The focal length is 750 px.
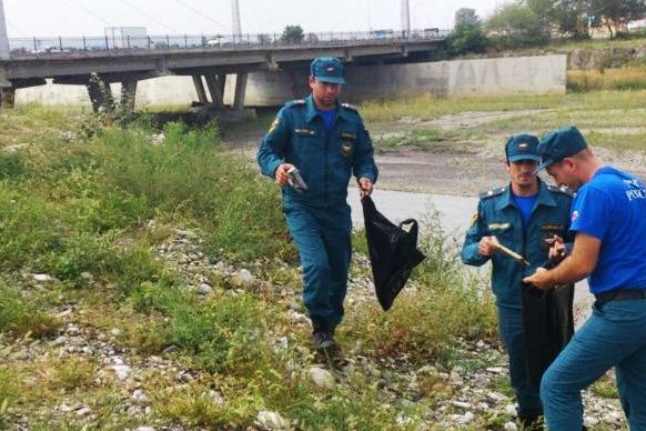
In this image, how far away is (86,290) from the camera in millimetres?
5799

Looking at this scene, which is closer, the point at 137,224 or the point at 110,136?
the point at 137,224

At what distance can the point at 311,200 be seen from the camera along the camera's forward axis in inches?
205

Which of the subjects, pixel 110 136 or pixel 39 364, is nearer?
pixel 39 364

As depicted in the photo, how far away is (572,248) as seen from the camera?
3.84m

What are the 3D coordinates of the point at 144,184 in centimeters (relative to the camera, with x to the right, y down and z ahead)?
(-203, -35, 841)

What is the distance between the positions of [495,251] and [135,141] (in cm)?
678

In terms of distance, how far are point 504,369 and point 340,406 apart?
210 centimetres

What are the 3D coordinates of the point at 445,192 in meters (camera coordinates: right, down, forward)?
(2.98, -0.56, 18.28)

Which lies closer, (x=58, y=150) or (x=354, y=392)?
(x=354, y=392)

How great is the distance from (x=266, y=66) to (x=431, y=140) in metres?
13.5

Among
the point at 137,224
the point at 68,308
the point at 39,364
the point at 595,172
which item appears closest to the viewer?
the point at 595,172

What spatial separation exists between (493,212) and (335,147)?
1.28 m

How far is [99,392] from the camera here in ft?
13.8

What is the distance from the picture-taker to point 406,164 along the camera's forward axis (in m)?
23.4

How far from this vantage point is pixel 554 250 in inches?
155

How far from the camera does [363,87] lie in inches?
2021

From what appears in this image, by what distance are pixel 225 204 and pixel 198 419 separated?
183 inches

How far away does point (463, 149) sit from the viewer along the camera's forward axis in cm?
2588

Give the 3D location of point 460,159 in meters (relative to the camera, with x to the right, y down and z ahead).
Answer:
(4.35, -1.78, 23.86)

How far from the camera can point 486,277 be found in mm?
8429

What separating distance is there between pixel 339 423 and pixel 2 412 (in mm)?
1786

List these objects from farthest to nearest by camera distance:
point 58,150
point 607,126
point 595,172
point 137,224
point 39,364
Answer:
point 607,126
point 58,150
point 137,224
point 39,364
point 595,172
